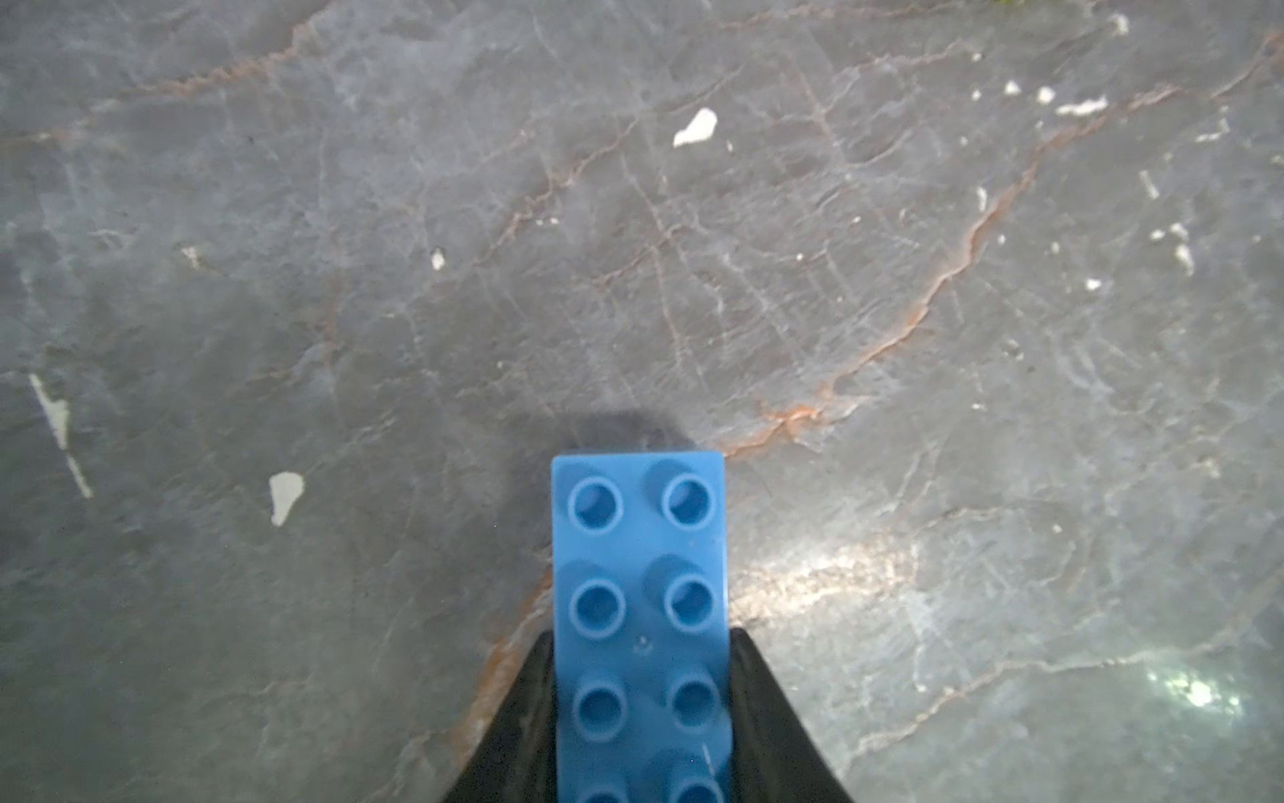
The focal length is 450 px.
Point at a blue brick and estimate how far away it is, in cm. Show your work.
Pixel: (639, 508)
Opposite edges: (554, 631), (727, 626)
Apparent size = √((727 − 554)² + (631 − 626)²) = 173 px
Physical size ≈ 3.1 cm
Distance = focal length × physical size ÷ apparent size = 450 × 3.1 ÷ 173 = 8.1 cm
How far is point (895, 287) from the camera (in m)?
0.106
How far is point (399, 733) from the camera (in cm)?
9.5
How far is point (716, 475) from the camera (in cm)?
8.2
